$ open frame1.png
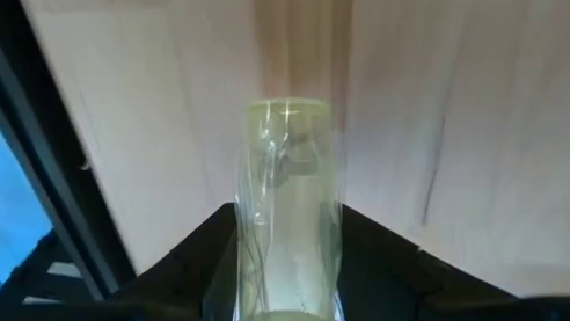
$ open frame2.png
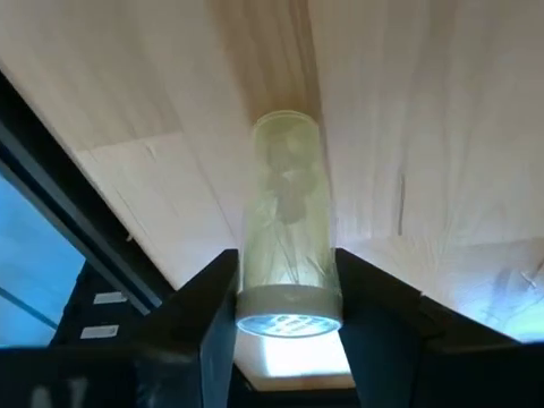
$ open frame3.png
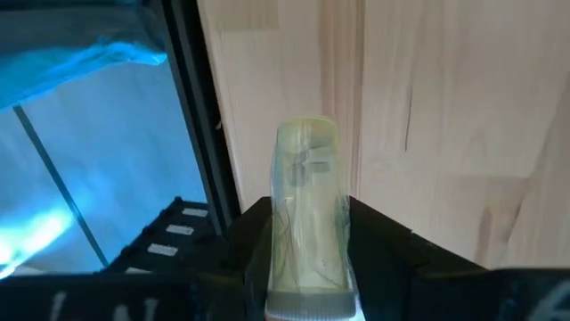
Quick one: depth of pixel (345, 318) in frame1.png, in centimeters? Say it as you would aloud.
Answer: ten centimetres
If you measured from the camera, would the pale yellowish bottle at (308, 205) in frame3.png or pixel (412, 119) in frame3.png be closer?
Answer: the pale yellowish bottle at (308, 205) in frame3.png
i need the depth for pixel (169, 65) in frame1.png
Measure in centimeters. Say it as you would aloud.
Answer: eleven centimetres
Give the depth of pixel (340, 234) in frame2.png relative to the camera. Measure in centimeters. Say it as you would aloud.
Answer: sixteen centimetres
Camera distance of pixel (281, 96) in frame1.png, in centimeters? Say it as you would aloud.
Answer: eleven centimetres
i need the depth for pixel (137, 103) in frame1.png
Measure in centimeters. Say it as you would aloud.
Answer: twelve centimetres
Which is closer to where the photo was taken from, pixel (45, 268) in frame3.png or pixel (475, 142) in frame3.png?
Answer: pixel (475, 142) in frame3.png
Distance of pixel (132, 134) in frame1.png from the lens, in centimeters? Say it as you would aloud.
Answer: twelve centimetres
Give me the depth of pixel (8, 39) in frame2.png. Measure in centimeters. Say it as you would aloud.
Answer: ten centimetres
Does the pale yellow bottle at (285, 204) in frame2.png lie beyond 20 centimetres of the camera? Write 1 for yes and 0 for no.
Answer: 0
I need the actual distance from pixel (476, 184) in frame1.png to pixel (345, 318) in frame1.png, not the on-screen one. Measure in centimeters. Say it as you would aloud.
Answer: five centimetres
